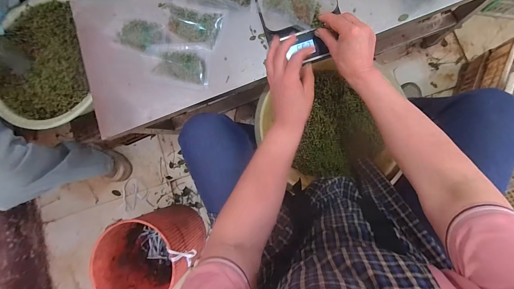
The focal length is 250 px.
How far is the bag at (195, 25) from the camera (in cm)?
54.5
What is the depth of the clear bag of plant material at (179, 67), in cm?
53.0
